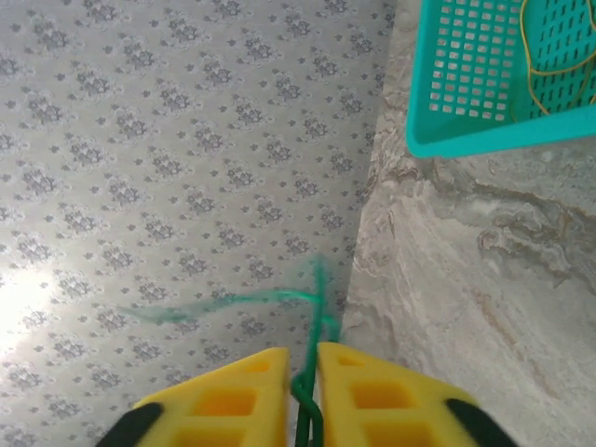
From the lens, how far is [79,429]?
0.667m

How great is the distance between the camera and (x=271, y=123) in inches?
26.58

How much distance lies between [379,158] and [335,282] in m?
0.274

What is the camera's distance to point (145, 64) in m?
0.607

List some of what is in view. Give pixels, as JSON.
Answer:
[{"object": "twisted green strand", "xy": [315, 303]}]

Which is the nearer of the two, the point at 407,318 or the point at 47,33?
the point at 407,318

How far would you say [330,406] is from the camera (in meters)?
0.062

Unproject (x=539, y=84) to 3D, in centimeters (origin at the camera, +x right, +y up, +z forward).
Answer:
(22.3, 13.0, 33.4)

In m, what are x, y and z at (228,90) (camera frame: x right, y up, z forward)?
(-0.126, 0.238, 0.648)

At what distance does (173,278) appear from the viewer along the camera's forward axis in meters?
0.670

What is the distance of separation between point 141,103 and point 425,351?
0.583 meters

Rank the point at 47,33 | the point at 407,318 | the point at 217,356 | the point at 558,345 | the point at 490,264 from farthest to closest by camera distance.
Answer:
the point at 217,356 → the point at 47,33 → the point at 407,318 → the point at 490,264 → the point at 558,345

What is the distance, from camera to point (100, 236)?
62.8 centimetres

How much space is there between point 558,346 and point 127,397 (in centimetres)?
69.8

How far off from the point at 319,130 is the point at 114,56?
37.4cm

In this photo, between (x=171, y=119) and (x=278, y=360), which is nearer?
(x=278, y=360)

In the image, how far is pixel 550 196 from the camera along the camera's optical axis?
12.48 inches

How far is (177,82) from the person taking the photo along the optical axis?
2.047 feet
